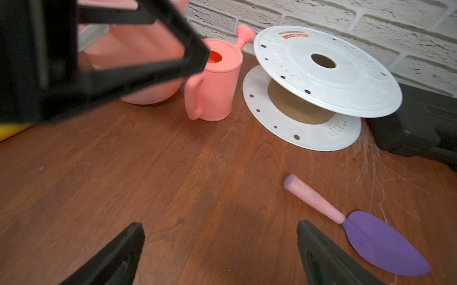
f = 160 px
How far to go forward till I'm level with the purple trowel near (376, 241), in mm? 94 millimeters
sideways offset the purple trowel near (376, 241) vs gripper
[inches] 9.4 inches right
